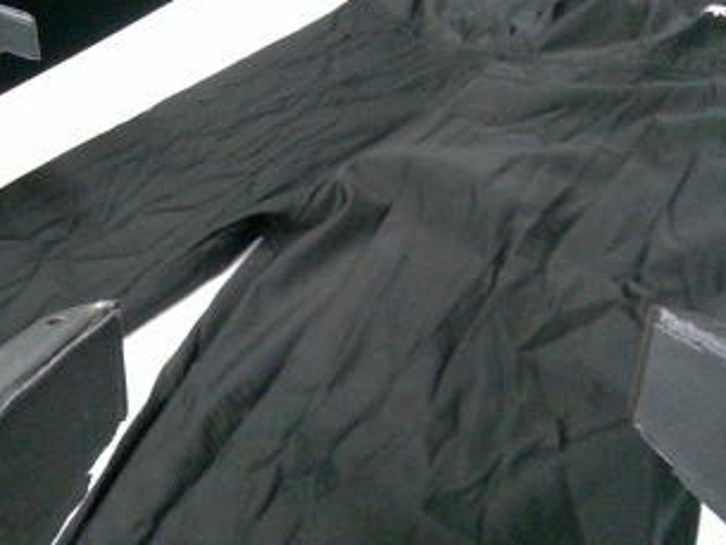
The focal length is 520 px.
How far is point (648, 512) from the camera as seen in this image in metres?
0.14

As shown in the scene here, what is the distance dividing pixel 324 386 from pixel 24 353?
122mm

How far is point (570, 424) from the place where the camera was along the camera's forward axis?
15.5 centimetres

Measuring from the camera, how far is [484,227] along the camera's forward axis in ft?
0.71

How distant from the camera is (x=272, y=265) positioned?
225 mm

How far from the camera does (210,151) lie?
313 mm

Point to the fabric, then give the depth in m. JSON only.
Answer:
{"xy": [489, 232], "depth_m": 0.213}

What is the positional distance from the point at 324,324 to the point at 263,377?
0.03 metres

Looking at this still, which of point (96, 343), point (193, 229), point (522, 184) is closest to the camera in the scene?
point (96, 343)

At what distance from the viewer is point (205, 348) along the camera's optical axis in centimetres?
20.5

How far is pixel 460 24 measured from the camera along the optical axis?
342 millimetres

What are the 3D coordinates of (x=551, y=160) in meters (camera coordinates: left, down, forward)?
(-0.082, -0.049, 0.234)

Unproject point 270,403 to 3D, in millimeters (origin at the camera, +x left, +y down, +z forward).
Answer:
(33, 46, 181)

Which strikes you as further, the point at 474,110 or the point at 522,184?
the point at 474,110

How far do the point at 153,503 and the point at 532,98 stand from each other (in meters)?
0.25

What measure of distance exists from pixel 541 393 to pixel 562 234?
2.74 inches

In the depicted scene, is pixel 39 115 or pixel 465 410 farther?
pixel 39 115

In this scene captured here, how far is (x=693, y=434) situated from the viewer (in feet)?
0.26
